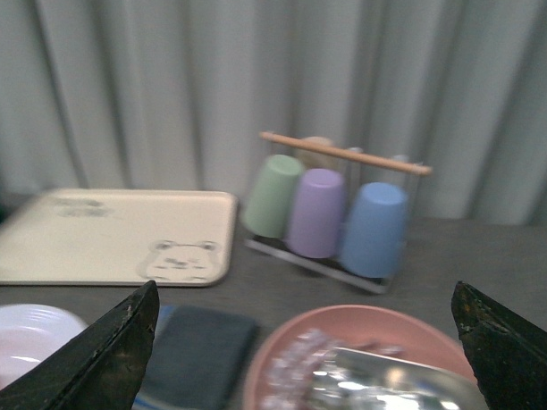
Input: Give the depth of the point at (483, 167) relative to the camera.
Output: approximately 65.9 cm
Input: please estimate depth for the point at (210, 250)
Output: approximately 57.4 cm
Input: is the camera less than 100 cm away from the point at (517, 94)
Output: yes
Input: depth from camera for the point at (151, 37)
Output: approximately 55.0 cm
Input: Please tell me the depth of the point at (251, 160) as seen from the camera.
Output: approximately 65.9 cm
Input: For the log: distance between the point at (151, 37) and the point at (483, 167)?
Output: approximately 61.9 cm
